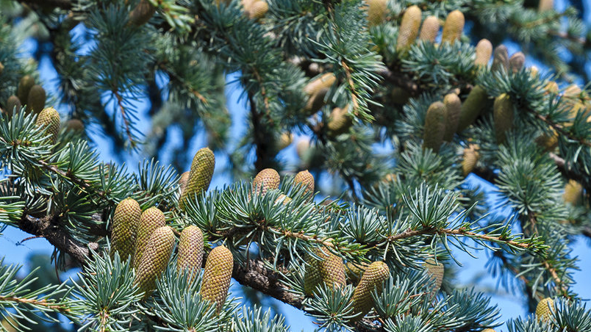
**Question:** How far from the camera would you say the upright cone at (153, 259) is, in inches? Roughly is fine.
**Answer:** About 23 in

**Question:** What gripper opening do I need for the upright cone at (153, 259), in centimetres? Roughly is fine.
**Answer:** About 2 cm

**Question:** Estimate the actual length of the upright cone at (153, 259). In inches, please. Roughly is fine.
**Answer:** About 2 in

